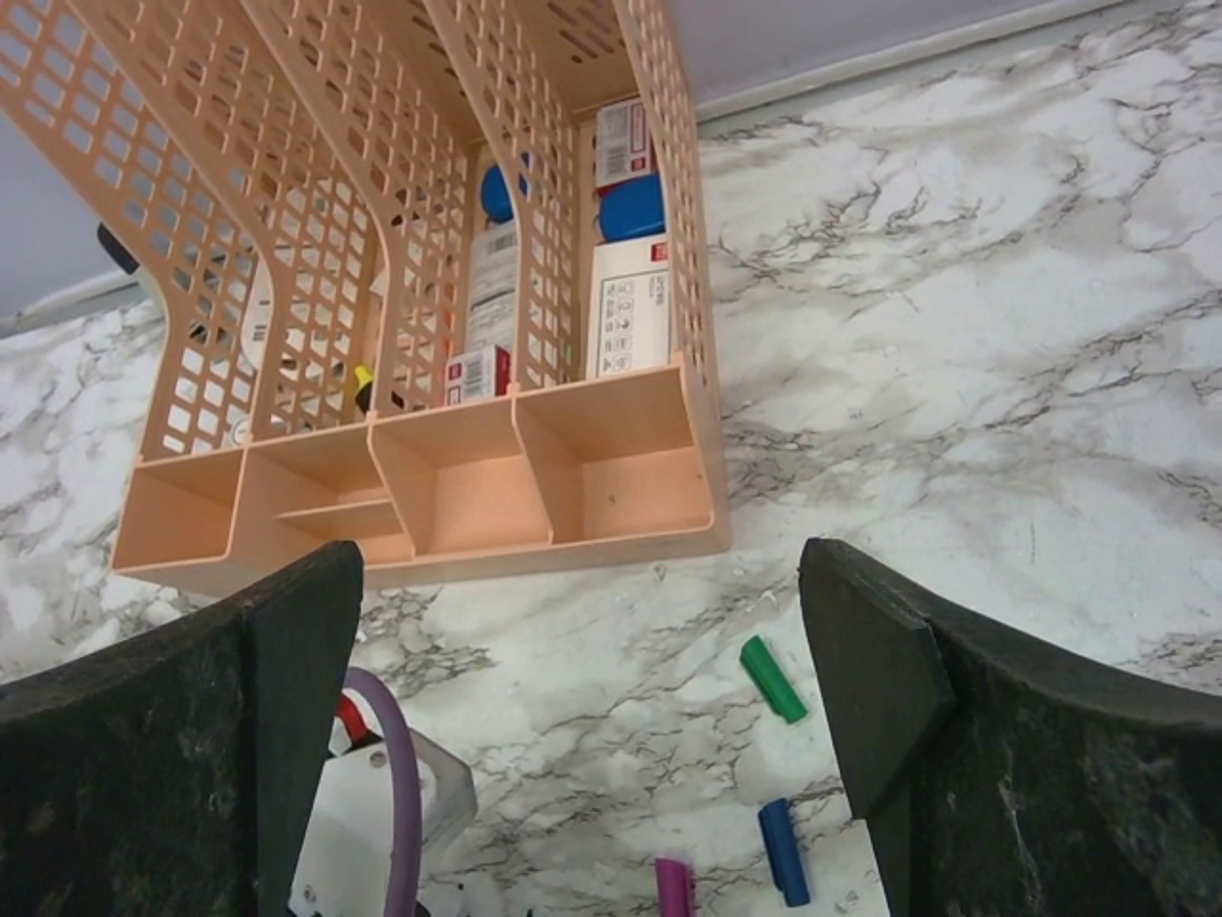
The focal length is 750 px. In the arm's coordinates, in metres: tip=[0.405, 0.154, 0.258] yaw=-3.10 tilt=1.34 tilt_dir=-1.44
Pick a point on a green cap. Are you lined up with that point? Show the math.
Green cap: pixel (774, 677)
Where the gripper would land if lowered straight down: (768, 704)
Offset right in the image ≈ 0.004 m
Offset up in the image ≈ 0.012 m
Image right, in the arm's axes = (cos(yaw), sin(yaw)) = (cos(-3.10), sin(-3.10)) = (-0.999, -0.042)
Image up, in the arm's axes = (-sin(yaw), cos(yaw)) = (0.042, -0.999)
Move = offset right * image right + offset up * image up = 0.004 * (-0.999, -0.042) + 0.012 * (0.042, -0.999) = (-0.003, -0.012) m
New position = tip + move = (0.405, 0.154) + (-0.003, -0.012) = (0.402, 0.142) m
Distance to move = sqrt((-0.003)^2 + (-0.012)^2) = 0.012 m
Lined up (within 0.02 m)? 0.012 < 0.02, so yes
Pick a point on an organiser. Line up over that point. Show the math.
Organiser: pixel (575, 497)
Where the gripper would land if lowered straight down: (768, 704)
Offset right in the image ≈ -0.091 m
Offset up in the image ≈ 0.112 m
Image right, in the arm's axes = (cos(yaw), sin(yaw)) = (cos(-3.10), sin(-3.10)) = (-0.999, -0.042)
Image up, in the arm's axes = (-sin(yaw), cos(yaw)) = (0.042, -0.999)
Move = offset right * image right + offset up * image up = -0.091 * (-0.999, -0.042) + 0.112 * (0.042, -0.999) = (0.096, -0.108) m
New position = tip + move = (0.405, 0.154) + (0.096, -0.108) = (0.501, 0.046) m
Distance to move = sqrt(0.096^2 + (-0.108)^2) = 0.144 m
Lined up before the move (within 0.02 m)? 0.144 >= 0.02, so no
